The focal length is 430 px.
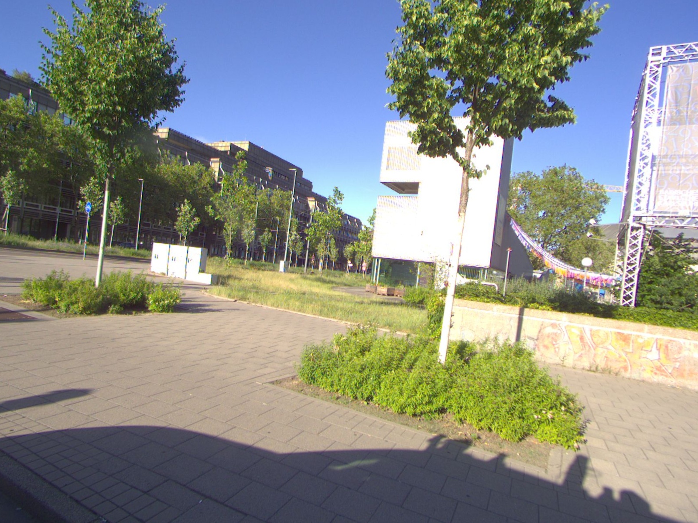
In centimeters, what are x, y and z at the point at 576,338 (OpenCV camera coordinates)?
(412, 136, 798)

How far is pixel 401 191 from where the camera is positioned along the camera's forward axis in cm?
3923

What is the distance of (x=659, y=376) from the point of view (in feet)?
24.2

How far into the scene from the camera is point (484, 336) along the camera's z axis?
871cm

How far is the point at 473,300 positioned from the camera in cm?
904

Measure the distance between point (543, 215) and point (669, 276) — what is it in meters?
59.8

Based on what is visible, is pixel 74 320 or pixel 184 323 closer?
pixel 74 320

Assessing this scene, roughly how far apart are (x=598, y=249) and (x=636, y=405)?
72736mm

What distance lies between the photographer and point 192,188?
242 ft

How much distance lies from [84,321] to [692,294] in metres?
15.2

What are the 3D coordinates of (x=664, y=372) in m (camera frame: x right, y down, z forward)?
(5.27, 1.80, 7.38)

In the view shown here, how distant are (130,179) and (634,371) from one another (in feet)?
229

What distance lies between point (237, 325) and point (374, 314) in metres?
5.12

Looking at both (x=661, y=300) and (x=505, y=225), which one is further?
(x=505, y=225)

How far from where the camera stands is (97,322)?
22.6ft

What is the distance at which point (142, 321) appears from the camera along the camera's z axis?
745 cm

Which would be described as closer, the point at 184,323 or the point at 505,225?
the point at 184,323

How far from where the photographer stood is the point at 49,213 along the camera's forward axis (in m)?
63.4

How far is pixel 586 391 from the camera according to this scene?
6176mm

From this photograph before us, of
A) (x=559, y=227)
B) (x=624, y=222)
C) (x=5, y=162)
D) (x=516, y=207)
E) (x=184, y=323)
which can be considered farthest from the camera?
(x=516, y=207)

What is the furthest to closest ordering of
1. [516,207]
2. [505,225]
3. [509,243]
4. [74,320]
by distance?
[516,207]
[509,243]
[505,225]
[74,320]

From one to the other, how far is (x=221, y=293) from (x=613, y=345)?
9.67 metres

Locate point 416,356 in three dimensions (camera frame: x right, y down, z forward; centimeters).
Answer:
(94, 127, 600)
